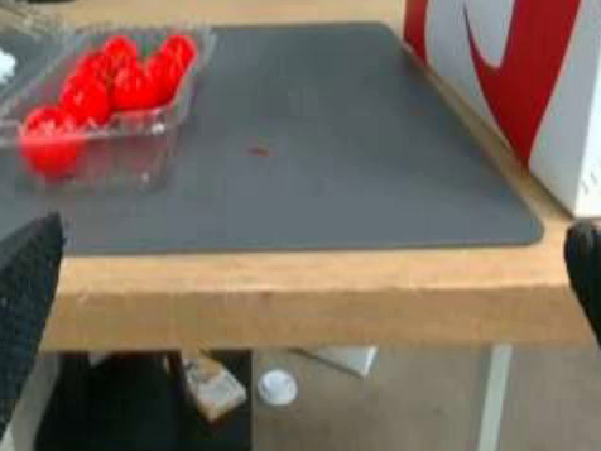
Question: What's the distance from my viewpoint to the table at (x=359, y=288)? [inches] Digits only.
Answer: 9.8

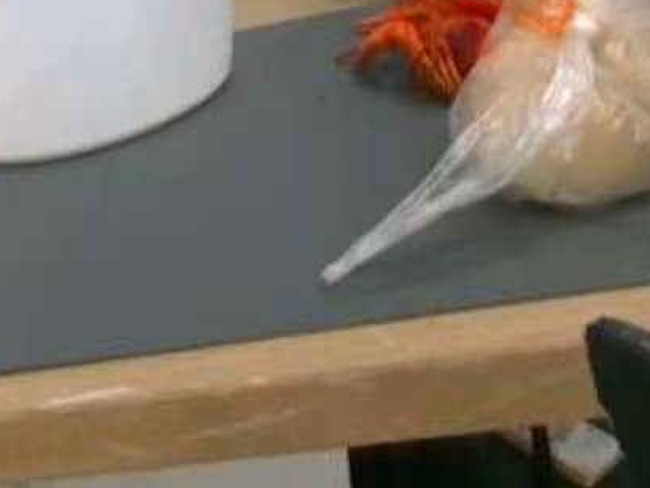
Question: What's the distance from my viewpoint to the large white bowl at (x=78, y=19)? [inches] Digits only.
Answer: 15.8

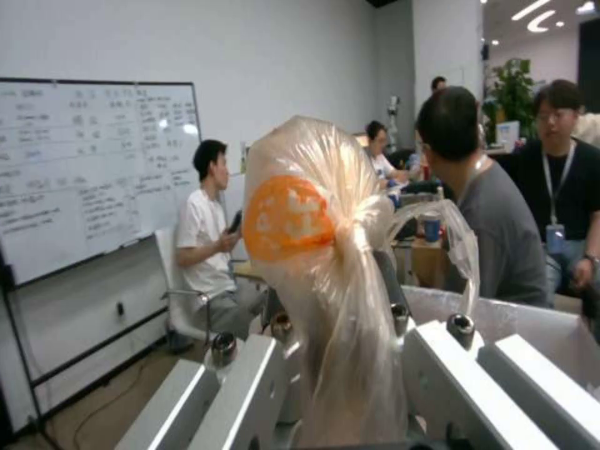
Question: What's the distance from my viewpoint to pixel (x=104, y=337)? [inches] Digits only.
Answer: 90.7

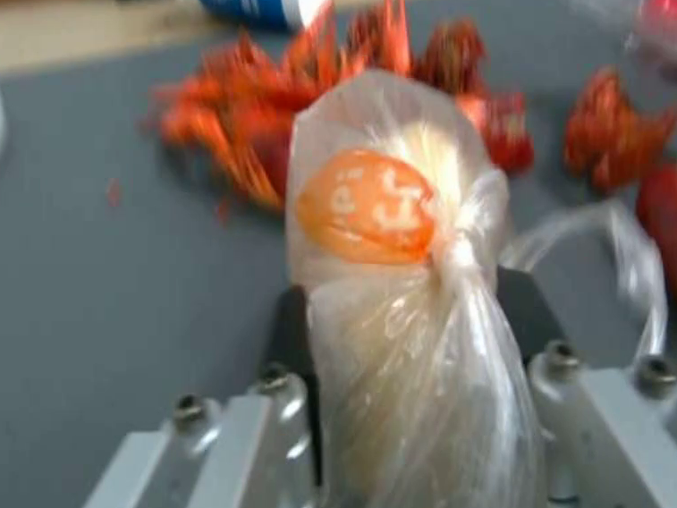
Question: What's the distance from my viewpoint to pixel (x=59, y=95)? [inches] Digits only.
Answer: 11.4

